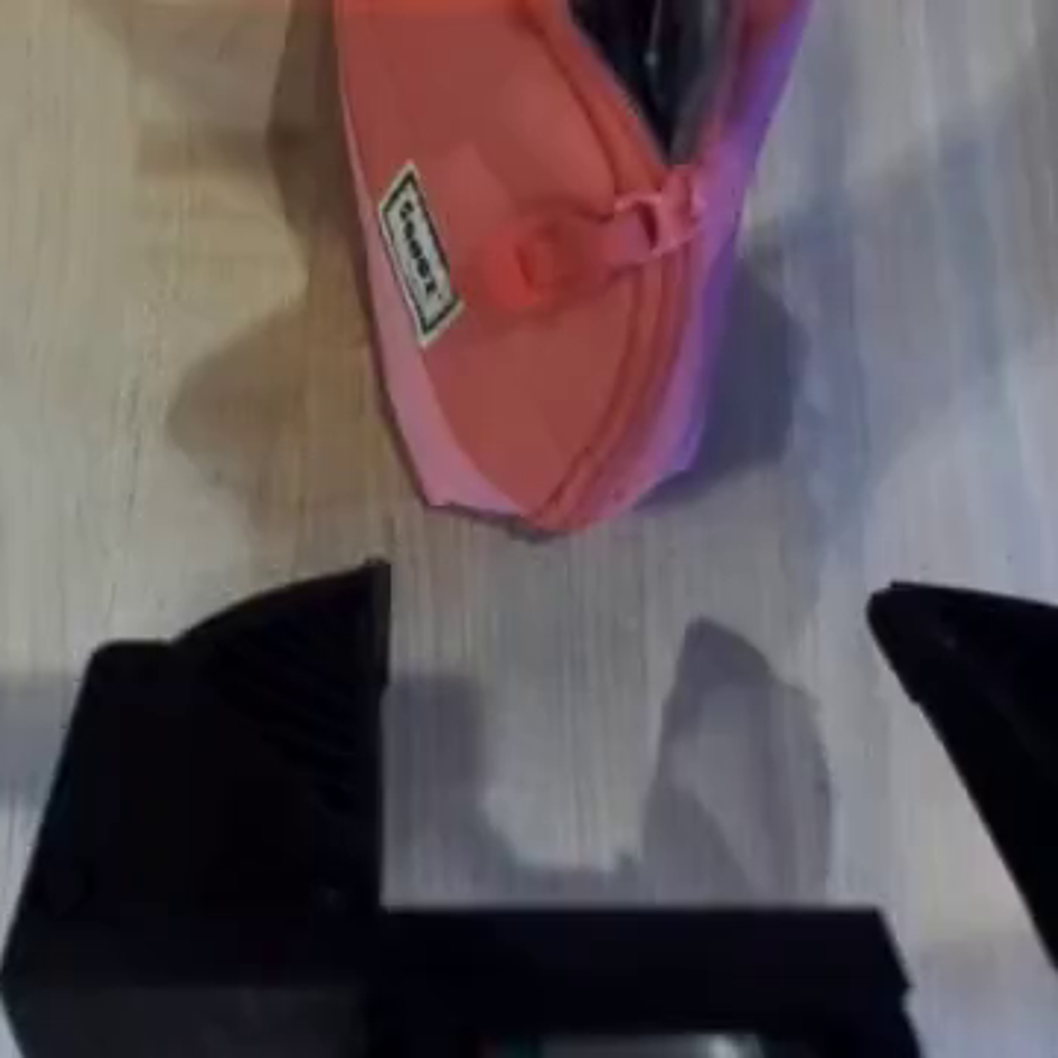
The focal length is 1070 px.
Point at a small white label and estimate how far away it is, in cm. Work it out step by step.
Location: (418, 260)
Opposite edges: (394, 185), (443, 333)
Size in the image = sqrt((443 - 394)**2 + (333 - 185)**2) = 156 px
Real size ~ 3.7 cm
Depth = focal length * real size / size in the image = 1070 * 3.7 / 156 = 25.4 cm
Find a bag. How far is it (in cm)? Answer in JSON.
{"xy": [556, 119], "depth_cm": 20.3}
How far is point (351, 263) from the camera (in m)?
0.285
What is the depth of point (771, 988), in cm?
10.0
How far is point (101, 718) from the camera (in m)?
0.145
